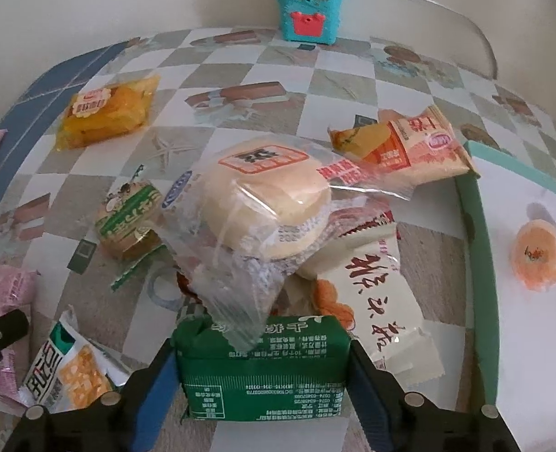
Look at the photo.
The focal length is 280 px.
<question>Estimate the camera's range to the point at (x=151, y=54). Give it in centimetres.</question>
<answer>32.8 centimetres.</answer>
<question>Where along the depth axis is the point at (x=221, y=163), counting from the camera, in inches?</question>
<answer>4.2 inches.</answer>
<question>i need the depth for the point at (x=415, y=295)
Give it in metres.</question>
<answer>0.149 metres.</answer>
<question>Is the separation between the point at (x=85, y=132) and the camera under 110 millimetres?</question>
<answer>No.</answer>
